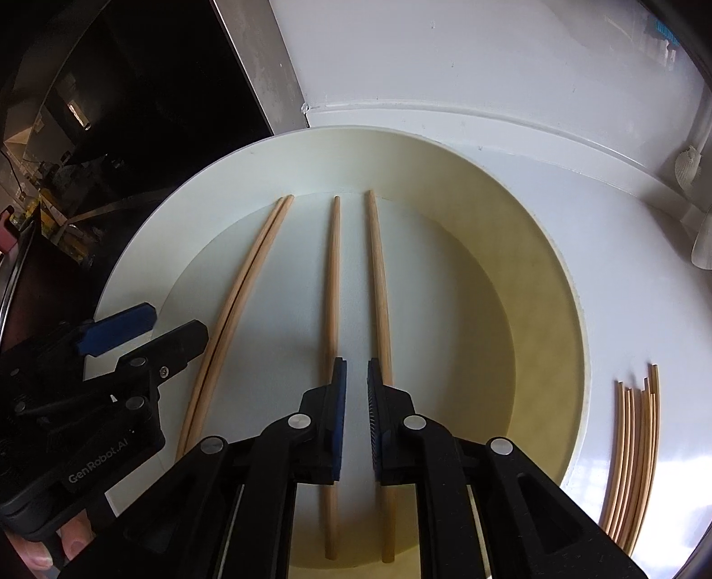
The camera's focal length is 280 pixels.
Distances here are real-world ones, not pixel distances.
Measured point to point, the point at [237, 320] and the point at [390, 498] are 5.6 inches apart.
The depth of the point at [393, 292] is 6.4 inches.
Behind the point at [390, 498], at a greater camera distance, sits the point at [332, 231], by 3.1 inches.
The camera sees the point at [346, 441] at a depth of 5.1 inches.
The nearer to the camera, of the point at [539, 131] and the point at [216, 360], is the point at [216, 360].
